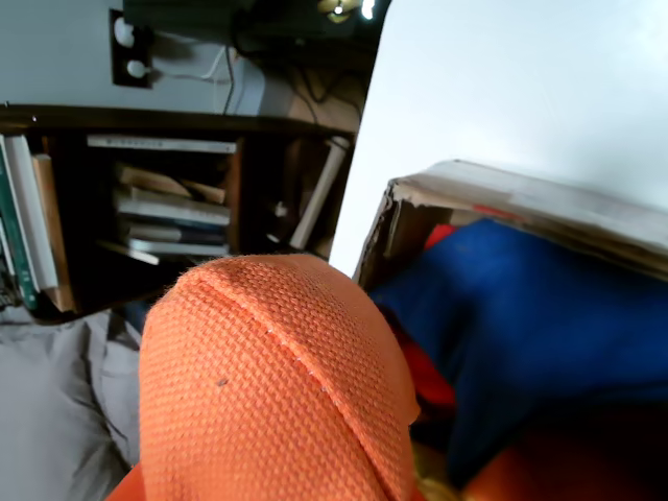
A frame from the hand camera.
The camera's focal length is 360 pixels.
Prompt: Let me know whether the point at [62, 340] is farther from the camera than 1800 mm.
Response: no

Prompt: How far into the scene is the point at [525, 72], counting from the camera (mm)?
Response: 192 mm

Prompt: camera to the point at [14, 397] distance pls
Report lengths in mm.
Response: 682 mm

